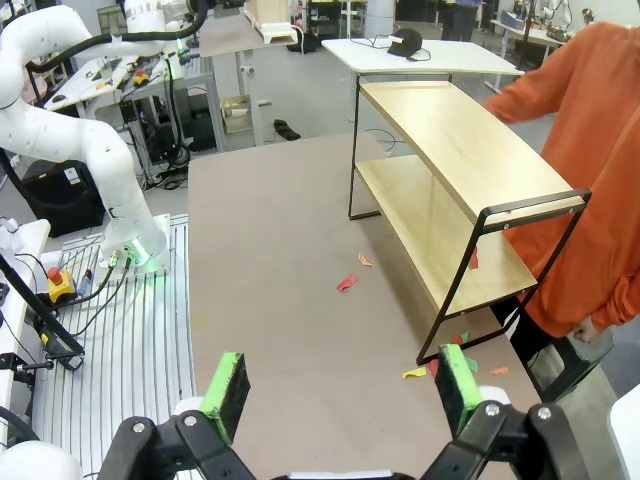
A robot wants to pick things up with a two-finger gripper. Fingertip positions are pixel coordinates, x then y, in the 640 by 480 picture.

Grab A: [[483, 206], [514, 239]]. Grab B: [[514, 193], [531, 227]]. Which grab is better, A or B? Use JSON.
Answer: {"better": "B", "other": "off_balance"}

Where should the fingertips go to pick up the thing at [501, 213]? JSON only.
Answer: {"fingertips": [[509, 195], [535, 224]]}

